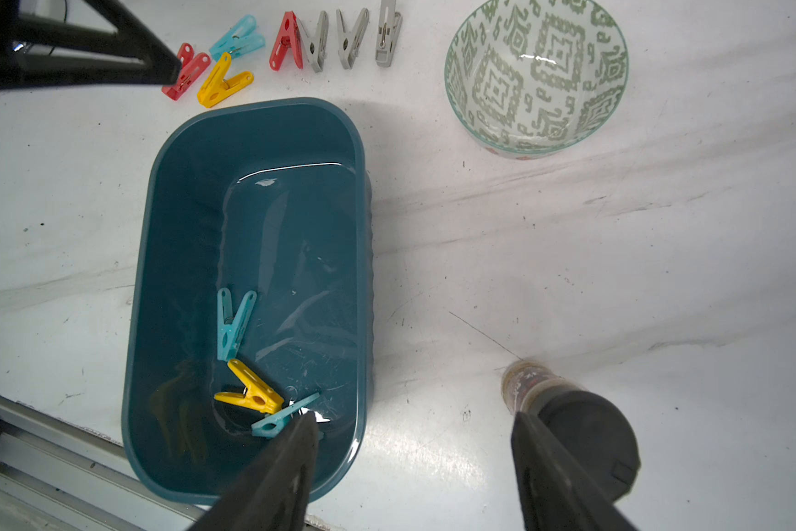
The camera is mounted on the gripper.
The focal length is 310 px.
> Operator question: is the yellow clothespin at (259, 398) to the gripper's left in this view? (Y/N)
Y
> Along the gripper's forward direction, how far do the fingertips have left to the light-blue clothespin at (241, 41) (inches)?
12 in from the fingertips.
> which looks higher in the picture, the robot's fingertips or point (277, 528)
The robot's fingertips are higher in the picture.
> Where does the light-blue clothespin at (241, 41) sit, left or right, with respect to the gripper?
Left, no doubt.
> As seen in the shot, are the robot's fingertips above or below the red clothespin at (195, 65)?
The robot's fingertips appear below the red clothespin at (195, 65) in the shot.
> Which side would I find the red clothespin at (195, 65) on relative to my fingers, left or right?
Left, no doubt.
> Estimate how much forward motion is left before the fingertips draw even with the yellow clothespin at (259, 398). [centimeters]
Roughly 11 cm.
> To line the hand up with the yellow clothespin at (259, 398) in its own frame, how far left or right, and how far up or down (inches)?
It's 5 in to the left and 5 in down in the gripper's frame.
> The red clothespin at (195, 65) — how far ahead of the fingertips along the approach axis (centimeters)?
31 cm.
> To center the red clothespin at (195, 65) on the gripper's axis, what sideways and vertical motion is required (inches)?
To center the red clothespin at (195, 65) on the tool axis, the gripper moves 9 in to the left and 4 in up.
